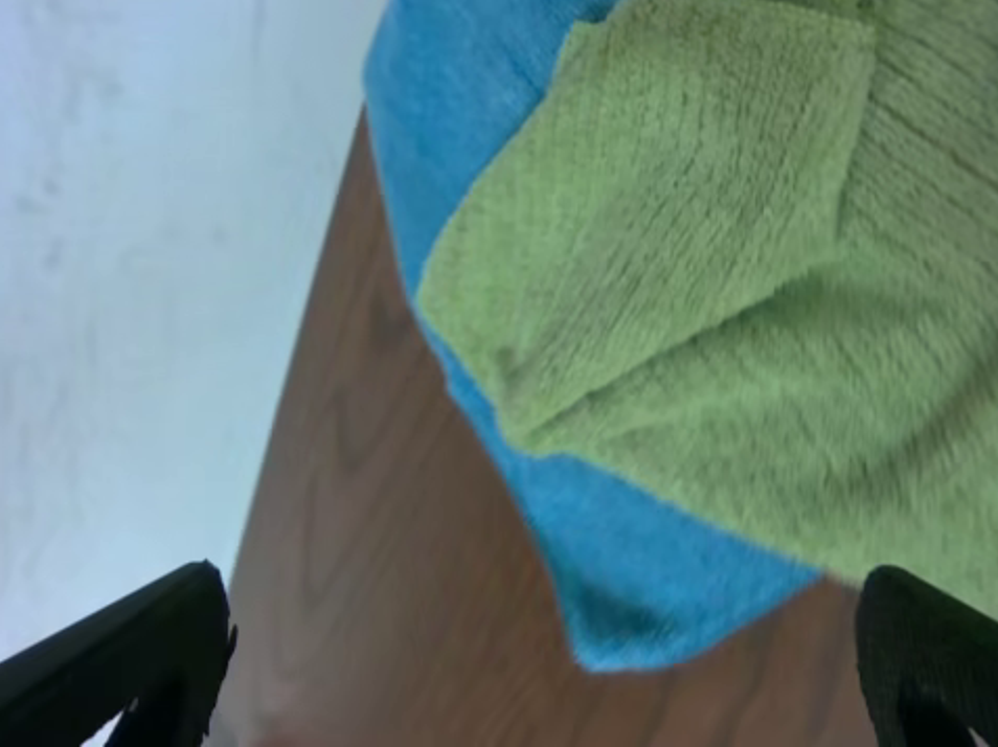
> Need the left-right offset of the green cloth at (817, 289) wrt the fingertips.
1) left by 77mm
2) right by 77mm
2
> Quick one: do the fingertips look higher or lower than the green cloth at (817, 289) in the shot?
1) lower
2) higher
1
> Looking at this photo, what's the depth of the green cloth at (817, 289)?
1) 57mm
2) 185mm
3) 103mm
2
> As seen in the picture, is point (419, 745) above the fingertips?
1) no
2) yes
1
